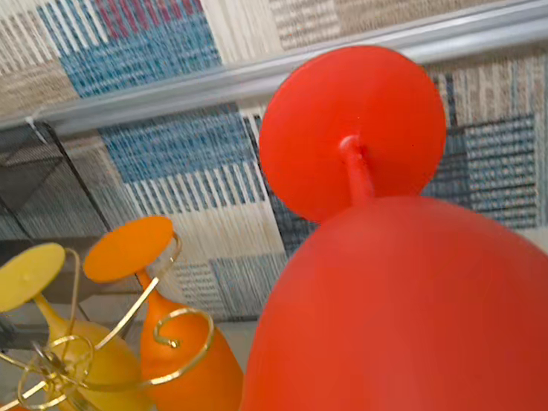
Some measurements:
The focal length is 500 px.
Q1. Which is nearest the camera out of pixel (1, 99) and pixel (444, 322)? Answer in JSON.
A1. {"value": "pixel (444, 322)"}

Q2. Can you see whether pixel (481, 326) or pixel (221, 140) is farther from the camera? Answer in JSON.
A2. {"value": "pixel (221, 140)"}

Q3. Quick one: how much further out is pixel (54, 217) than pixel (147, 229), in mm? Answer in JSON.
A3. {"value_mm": 412}

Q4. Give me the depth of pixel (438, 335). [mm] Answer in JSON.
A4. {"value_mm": 81}

